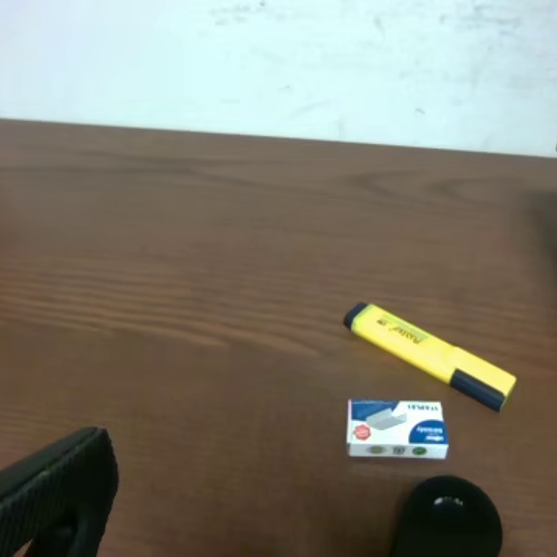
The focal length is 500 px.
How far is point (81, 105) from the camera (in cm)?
61.8
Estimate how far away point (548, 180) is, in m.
0.55
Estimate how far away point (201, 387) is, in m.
0.31
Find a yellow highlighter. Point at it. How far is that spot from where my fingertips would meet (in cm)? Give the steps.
Where the fingertips would meet: pixel (337, 457), depth ≈ 9.5 cm
Yellow highlighter: pixel (457, 369), depth ≈ 30.6 cm
Ahead = object depth - fingertip depth = 30.6 - 9.5 = 21.1 cm
Right of the fingertips ≈ 7.0 cm
Down from the fingertips ≈ 2.1 cm
Distance = √(ahead² + right² + down²) = √(21.1² + 7.0² + 2.1²) = 22.3 cm
